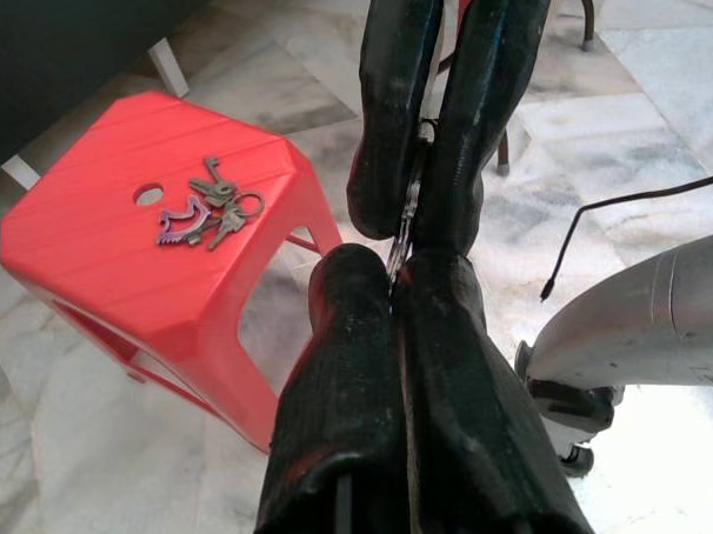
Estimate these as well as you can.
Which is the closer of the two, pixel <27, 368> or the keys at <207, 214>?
The keys at <207, 214>.
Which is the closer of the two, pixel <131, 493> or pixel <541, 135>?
Pixel <131, 493>.
